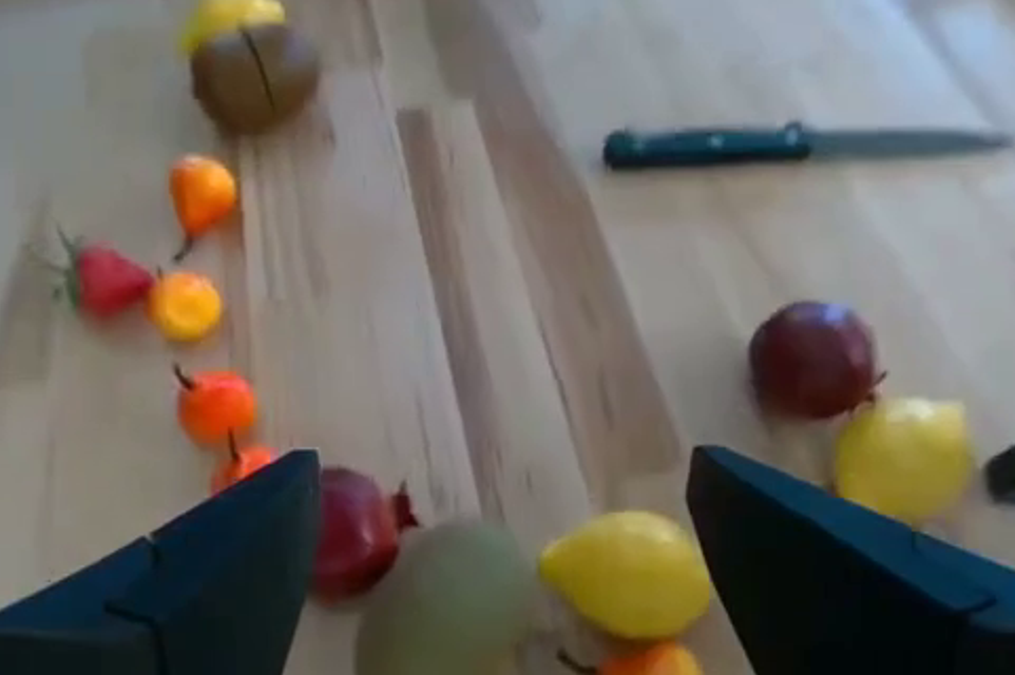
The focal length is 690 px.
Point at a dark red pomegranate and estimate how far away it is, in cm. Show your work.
Pixel: (811, 346)
Edges: (800, 301), (825, 419)
Span in the image = sqrt((825 - 800)^2 + (419 - 301)^2) = 121 px
Real span: about 4.8 cm
Depth = focal length * real span / span in the image = 690 * 4.8 / 121 = 27.4 cm
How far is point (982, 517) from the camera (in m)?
0.27
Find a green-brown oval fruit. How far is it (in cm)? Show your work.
Pixel: (446, 621)
Edges: (375, 593), (504, 659)
Span in the image = sqrt((504 - 375)^2 + (659 - 593)^2) = 145 px
Real span: about 4.7 cm
Depth = focal length * real span / span in the image = 690 * 4.7 / 145 = 22.4 cm
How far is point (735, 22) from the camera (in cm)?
41.0
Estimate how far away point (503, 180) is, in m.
0.36
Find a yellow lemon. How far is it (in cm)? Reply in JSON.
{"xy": [235, 7], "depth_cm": 36.4}
